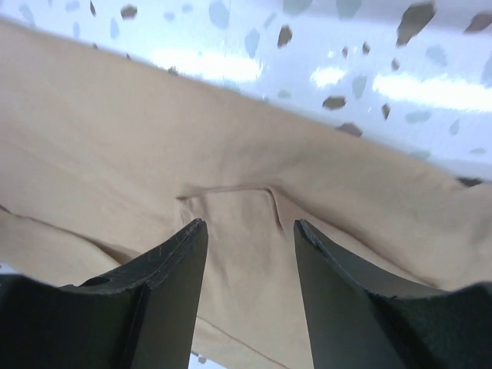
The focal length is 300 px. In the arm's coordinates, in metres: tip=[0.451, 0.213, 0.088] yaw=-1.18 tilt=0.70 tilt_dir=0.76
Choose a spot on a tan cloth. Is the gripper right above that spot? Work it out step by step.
Tan cloth: at (120, 149)
Going straight down, the gripper lands at: (277, 194)
Offset right in the picture ~ -0.127 m
Offset up in the picture ~ 0.027 m
Picture right, in the arm's axes = (cos(yaw), sin(yaw)) = (cos(-1.18), sin(-1.18)) = (0.381, -0.925)
Picture up, in the arm's axes = (-sin(yaw), cos(yaw)) = (0.925, 0.381)
Move = offset right * picture right + offset up * picture up = -0.127 * (0.381, -0.925) + 0.027 * (0.925, 0.381) = (-0.023, 0.128) m
Goal = tip + move = (0.451, 0.213) + (-0.023, 0.128) = (0.428, 0.341) m
Distance to move = sqrt((-0.023)**2 + 0.128**2) = 0.130 m
Lined up (within 0.02 m)? 0.130 >= 0.02, so no
